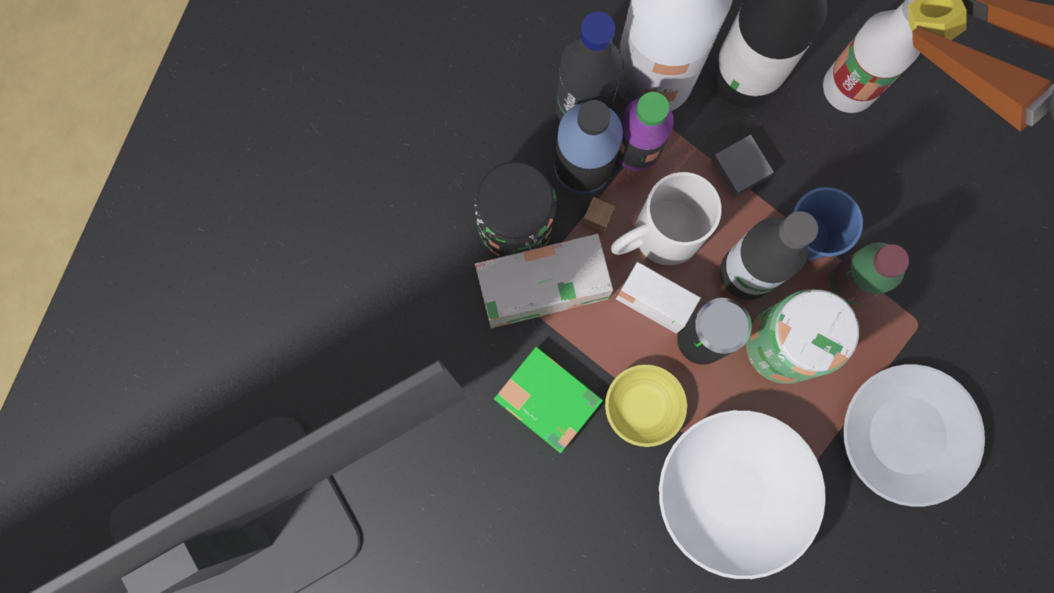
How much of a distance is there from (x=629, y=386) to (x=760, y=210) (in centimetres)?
23.7

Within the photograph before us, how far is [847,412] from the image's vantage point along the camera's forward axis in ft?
3.847

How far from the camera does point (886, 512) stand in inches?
46.44

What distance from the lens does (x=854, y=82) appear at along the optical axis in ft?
3.817

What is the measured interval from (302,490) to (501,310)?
26.0cm

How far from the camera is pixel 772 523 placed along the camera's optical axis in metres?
1.167

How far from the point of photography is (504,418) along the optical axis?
1191 mm

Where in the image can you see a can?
(714,331)

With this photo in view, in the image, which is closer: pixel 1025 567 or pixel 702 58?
pixel 702 58

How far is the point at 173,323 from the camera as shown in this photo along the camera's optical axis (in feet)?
3.945

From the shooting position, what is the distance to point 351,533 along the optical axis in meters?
1.163

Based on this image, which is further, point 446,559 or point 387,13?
point 387,13

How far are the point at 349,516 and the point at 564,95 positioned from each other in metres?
0.481

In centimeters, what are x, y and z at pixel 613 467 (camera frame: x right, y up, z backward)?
(9.0, -17.8, -118.4)

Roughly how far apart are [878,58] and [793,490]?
43.7cm

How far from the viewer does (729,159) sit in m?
1.206

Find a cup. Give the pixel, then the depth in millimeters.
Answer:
(832,221), 1197 millimeters

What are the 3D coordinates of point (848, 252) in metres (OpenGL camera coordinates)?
(0.344, 0.047, -1.218)

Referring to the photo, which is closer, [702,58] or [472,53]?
[702,58]
